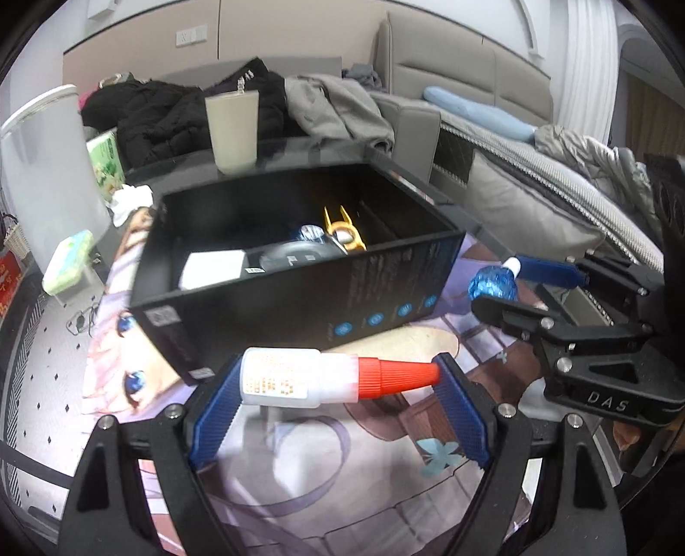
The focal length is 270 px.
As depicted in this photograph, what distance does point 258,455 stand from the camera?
0.109 m

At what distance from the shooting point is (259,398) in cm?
9.9

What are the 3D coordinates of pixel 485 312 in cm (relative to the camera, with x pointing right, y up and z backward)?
(8.3, -1.9, -13.7)

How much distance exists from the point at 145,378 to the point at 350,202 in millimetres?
215

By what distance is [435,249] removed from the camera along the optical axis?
137 mm

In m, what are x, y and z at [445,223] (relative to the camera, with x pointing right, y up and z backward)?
(0.062, 0.033, -0.149)

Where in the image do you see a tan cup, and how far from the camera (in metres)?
(233,131), 0.330 metres

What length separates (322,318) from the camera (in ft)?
0.444

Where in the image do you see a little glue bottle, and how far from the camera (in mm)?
(296, 377), 101 mm

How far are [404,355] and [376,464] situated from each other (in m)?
0.072

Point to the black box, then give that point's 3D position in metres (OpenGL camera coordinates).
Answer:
(386, 295), at (0.025, -0.009, -0.146)

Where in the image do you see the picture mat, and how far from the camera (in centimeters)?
[343, 472], 10.7 centimeters

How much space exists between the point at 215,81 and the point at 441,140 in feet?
3.684

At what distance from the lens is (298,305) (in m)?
0.121

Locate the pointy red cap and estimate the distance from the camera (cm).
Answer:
(395,375), 10.3 cm

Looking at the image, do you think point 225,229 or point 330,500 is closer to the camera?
point 330,500

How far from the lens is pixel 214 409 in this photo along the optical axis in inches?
2.93

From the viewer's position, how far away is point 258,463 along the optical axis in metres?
0.106

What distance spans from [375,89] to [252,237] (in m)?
1.325

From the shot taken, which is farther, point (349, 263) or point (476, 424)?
point (349, 263)

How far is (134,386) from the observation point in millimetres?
122
